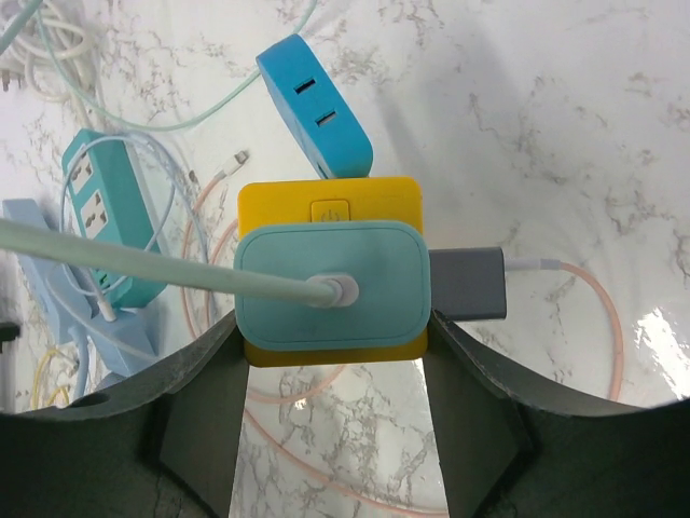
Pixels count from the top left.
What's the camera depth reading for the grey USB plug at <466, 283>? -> ~15.6 centimeters
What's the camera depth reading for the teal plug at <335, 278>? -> ~10.6 centimeters
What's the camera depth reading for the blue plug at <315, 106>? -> ~14.2 centimeters
